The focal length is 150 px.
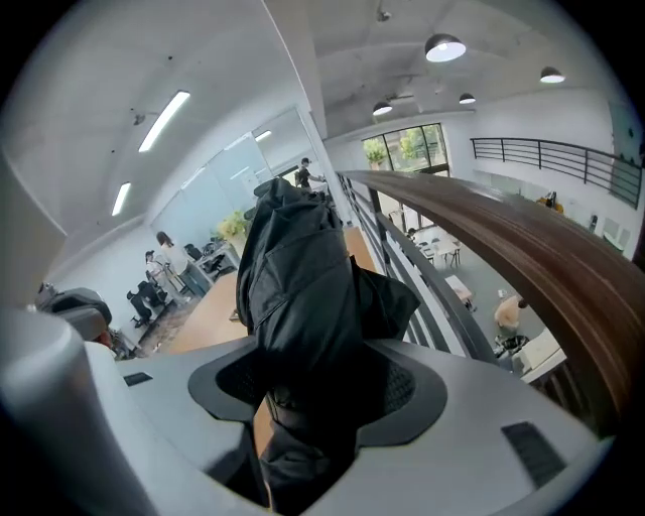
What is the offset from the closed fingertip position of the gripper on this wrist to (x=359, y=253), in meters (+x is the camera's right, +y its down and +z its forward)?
(0.145, -0.070, 0.459)

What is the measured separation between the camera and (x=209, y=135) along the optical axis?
82.21 inches

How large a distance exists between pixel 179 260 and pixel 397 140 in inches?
295.52

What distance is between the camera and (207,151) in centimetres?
224.4

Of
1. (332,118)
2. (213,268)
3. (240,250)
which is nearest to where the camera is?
(240,250)

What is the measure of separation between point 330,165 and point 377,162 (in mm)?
3879

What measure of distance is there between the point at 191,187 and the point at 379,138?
6.093 meters

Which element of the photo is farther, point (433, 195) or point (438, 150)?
point (438, 150)

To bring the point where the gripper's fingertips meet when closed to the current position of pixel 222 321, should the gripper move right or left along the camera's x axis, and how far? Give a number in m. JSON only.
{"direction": "left", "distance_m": 0.406}

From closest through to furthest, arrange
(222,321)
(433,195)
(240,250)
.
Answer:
1. (433,195)
2. (222,321)
3. (240,250)

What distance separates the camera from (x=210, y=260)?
3029mm

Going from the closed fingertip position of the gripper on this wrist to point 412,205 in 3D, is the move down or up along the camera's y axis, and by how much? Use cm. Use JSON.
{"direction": "up", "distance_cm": 17.2}

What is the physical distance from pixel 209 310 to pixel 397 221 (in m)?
6.879

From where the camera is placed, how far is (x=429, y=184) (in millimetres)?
245

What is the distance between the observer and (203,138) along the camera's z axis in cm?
210.0

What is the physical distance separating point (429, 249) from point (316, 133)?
4338 millimetres

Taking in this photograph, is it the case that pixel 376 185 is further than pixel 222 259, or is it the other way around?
pixel 222 259

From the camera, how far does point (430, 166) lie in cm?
493.1

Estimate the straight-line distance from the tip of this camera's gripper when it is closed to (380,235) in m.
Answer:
0.876

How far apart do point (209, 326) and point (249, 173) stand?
9.461ft

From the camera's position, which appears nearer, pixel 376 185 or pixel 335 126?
pixel 376 185

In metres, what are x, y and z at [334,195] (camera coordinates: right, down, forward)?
(0.214, -1.166, 2.706)

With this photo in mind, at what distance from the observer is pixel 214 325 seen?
0.545 m

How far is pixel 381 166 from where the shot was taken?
5.192 m

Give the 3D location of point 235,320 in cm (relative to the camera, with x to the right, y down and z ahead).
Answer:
(-32.8, 23.7, 50.7)

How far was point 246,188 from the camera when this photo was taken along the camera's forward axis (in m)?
2.668

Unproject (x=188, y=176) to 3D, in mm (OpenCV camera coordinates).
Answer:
(-2878, -1751, 2440)
